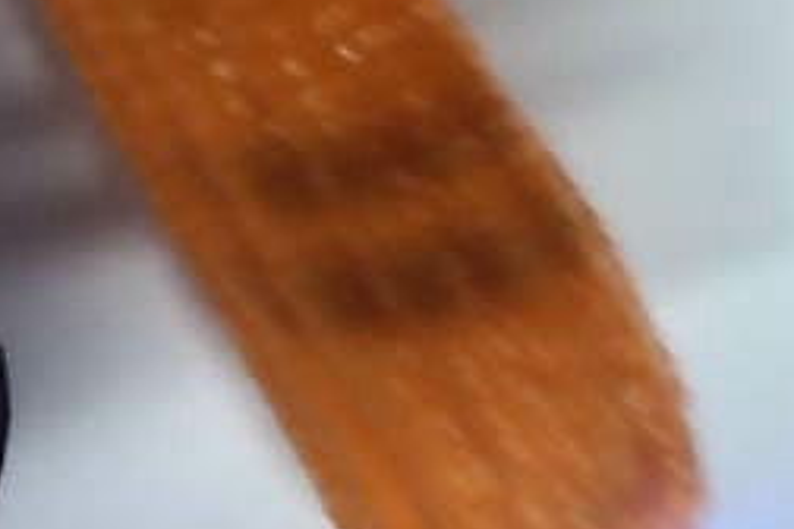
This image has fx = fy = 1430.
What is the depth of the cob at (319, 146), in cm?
16.7
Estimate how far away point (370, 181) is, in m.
0.16
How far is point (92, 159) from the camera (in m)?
0.20
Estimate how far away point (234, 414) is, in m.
0.21
